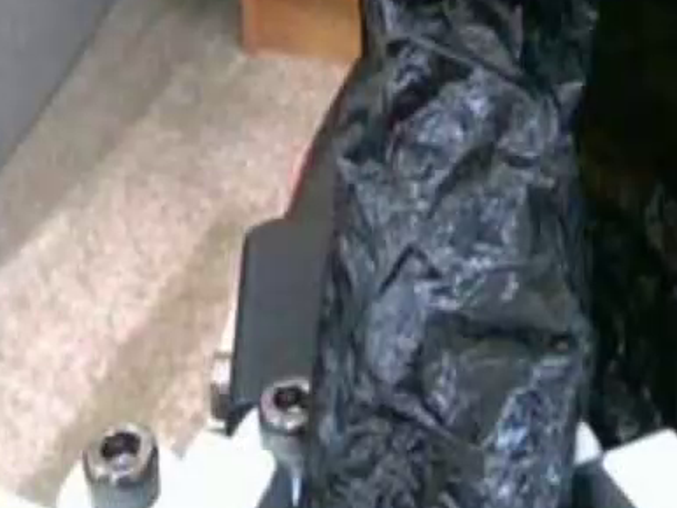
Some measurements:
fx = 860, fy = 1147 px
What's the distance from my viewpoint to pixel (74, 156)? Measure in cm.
about 67.2 cm
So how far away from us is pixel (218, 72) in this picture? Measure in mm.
about 768 mm
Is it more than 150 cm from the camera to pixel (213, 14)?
no
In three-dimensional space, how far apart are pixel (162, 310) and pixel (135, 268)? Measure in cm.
about 4.3 cm
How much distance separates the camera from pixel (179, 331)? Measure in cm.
about 54.1 cm
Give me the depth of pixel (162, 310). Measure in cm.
about 55.3 cm
